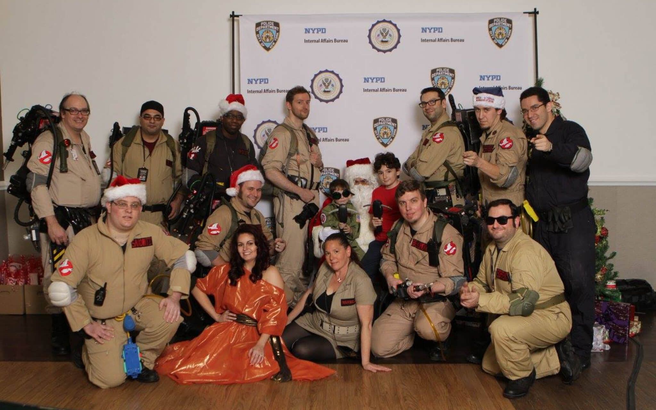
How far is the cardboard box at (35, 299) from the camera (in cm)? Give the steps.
Opposite edges: (35, 285), (35, 314)
Physical size: about 29.0 cm
Size in pixels = 314 - 285 = 29 px
Focal length: about 580 px
Depth = focal length * physical size / size in pixels = 580 * 29.0 / 29 = 580.0 cm
